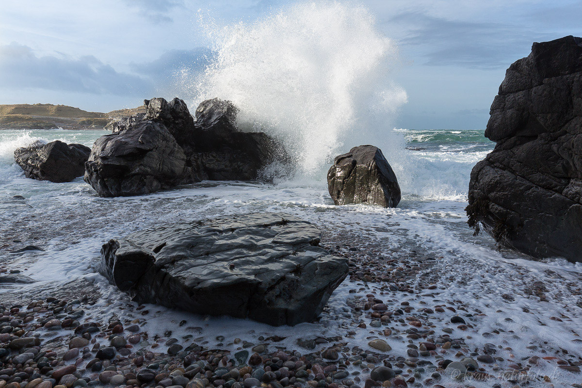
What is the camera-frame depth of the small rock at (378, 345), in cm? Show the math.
Edges: (370, 341), (391, 349)
Actual span parallel to the image plane: about 16.9 cm
Span in pixels = sqrt((391 - 370)^2 + (349 - 341)^2) = 22 px
Focal length: about 330 px
Depth = focal length * actual span / span in pixels = 330 * 16.9 / 22 = 253.5 cm
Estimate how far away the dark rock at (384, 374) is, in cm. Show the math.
Edges: (370, 374), (395, 374)
Actual span parallel to the image plane: about 16.0 cm
Span in pixels = 395 - 370 = 25 px
Depth = focal length * actual span / span in pixels = 330 * 16.0 / 25 = 211.2 cm
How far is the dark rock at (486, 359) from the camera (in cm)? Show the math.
Edges: (477, 357), (494, 361)
Actual span parallel to the image plane: about 12.3 cm
Span in pixels = sqrt((494 - 477)^2 + (361 - 357)^2) = 17 px
Depth = focal length * actual span / span in pixels = 330 * 12.3 / 17 = 238.8 cm
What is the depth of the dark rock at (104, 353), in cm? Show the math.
Edges: (96, 353), (115, 353)
Actual span parallel to the image plane: about 13.3 cm
Span in pixels = 115 - 96 = 19 px
Depth = focal length * actual span / span in pixels = 330 * 13.3 / 19 = 231.0 cm
